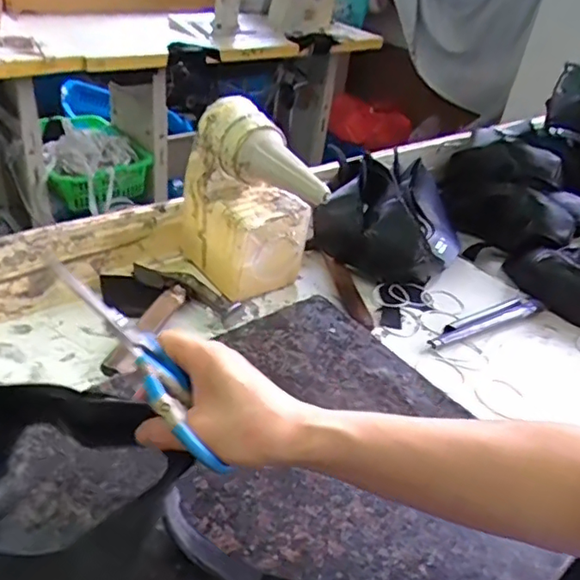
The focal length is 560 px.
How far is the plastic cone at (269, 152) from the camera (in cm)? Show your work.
Opposite edges: (210, 104), (315, 206)
Actual size ~ 15.1 cm
Apparent size = sqrt((315 - 210)**2 + (206 - 104)**2) = 146 px
Depth = focal length * actual size / apparent size = 560 * 15.1 / 146 = 57.9 cm
